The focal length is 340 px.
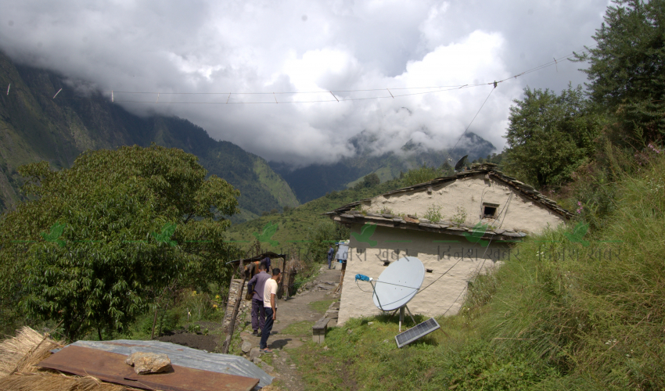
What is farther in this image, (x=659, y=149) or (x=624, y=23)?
(x=624, y=23)

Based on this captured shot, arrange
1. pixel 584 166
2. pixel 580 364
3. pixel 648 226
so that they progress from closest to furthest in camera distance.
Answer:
pixel 580 364 → pixel 648 226 → pixel 584 166

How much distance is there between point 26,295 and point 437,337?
8.10 metres

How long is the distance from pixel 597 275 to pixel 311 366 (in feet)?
17.1

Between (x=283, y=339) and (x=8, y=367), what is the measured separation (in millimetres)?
5939

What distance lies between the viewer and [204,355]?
3.98 meters

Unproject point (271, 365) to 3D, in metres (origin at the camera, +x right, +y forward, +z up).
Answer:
(-1.19, 6.62, -3.31)

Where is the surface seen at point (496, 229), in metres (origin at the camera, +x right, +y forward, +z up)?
(4.55, 9.45, -0.95)

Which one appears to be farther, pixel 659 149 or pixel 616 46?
pixel 616 46

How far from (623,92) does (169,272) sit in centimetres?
1510

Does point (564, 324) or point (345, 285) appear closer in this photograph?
point (564, 324)

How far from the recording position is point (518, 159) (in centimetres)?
1889

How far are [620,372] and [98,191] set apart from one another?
30.3 ft

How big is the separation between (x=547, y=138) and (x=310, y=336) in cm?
1625

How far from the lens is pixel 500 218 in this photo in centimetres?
997

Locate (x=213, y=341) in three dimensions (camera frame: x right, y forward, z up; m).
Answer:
(-3.65, 10.47, -4.49)

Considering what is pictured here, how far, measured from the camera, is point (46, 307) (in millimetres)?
6332

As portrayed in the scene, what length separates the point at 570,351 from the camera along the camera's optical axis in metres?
4.25

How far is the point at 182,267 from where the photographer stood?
8406 millimetres

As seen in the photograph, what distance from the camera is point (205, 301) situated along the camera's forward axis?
15.4 meters

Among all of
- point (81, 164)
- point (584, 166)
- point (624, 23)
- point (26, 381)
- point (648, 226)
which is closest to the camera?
point (26, 381)

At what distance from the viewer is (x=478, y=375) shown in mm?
4609

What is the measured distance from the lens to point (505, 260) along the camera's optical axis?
9109 mm
